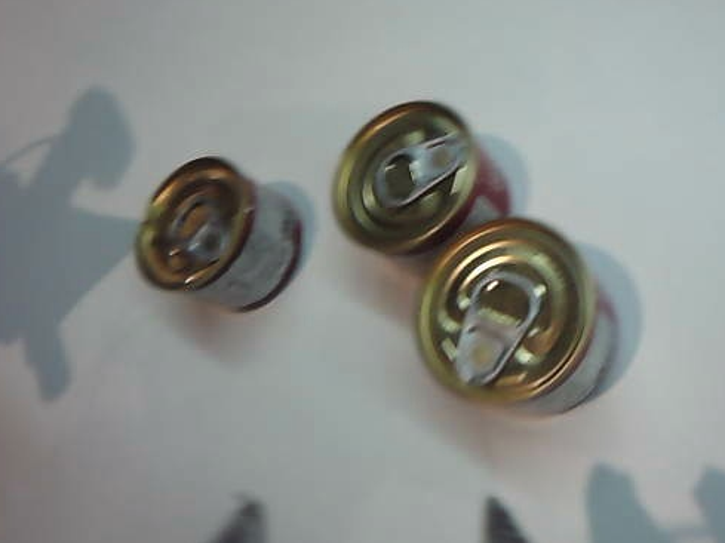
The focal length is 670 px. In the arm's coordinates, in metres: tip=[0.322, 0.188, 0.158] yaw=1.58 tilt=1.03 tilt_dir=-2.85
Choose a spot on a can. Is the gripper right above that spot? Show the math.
Can: at (217, 236)
Where the gripper would land: (592, 528)
Gap right in the image ≈ -0.125 m
Gap up in the image ≈ 0.097 m
Image right, in the arm's axes = (cos(yaw), sin(yaw)) = (cos(1.58), sin(1.58)) = (-0.009, 1.000)
Image up, in the arm's axes = (-sin(yaw), cos(yaw)) = (-1.000, -0.009)
Move = gap right × image right + gap up × image up = -0.125 × (-0.009, 1.000) + 0.097 × (-1.000, -0.009) = (-0.096, -0.126) m
Target = tip + move = (0.322, 0.188) + (-0.096, -0.126) = (0.226, 0.062) m
Length of the move = √((-0.096)² + (-0.126)²) = 0.158 m
Lined up (within 0.02 m)? 0.158 ≥ 0.02, so no
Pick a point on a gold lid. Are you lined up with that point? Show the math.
Gold lid: at (507, 313)
Where the gripper would land: (592, 528)
Gap right in the image ≈ -0.010 m
Gap up in the image ≈ 0.055 m
Image right, in the arm's axes = (cos(yaw), sin(yaw)) = (cos(1.58), sin(1.58)) = (-0.009, 1.000)
Image up, in the arm's axes = (-sin(yaw), cos(yaw)) = (-1.000, -0.009)
Move = gap right × image right + gap up × image up = -0.010 × (-0.009, 1.000) + 0.055 × (-1.000, -0.009) = (-0.055, -0.010) m
Target = tip + move = (0.322, 0.188) + (-0.055, -0.010) = (0.267, 0.178) m
Length of the move = √((-0.055)² + (-0.010)²) = 0.056 m
Lined up (within 0.02 m)? 0.056 ≥ 0.02, so no
